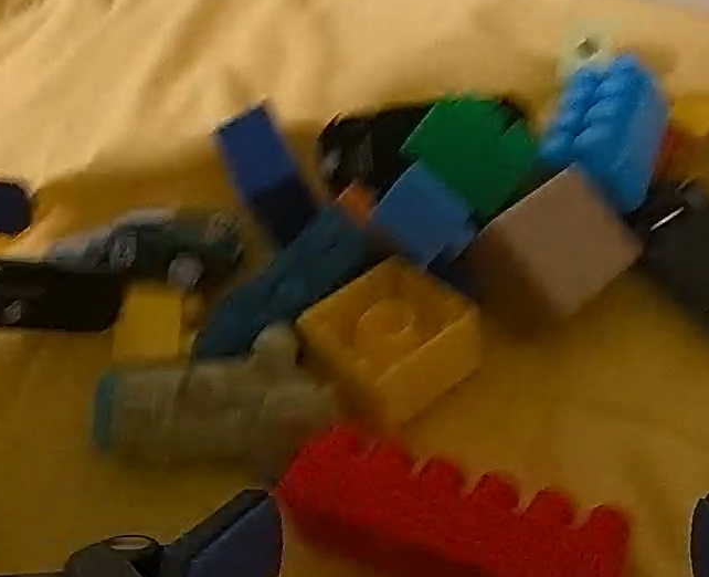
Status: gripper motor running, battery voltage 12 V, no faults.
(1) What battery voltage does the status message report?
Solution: 12 V
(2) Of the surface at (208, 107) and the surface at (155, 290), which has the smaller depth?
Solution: the surface at (155, 290)
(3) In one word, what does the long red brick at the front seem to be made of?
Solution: Plastic
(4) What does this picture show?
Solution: A blurry view of colourful toy bricks, blocks and a few toy vehicles scattered on a yellow cloth.
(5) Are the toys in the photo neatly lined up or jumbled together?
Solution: Jumbled together
